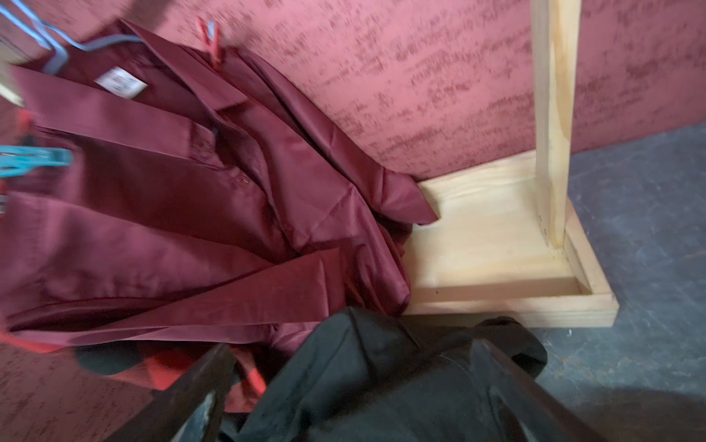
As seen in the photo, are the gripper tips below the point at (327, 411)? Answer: no
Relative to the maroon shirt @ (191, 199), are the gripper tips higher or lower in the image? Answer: lower
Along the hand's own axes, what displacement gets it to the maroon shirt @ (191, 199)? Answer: left: 17.9 centimeters, then down: 2.0 centimeters, then forward: 19.3 centimeters
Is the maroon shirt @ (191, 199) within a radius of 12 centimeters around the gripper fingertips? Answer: no
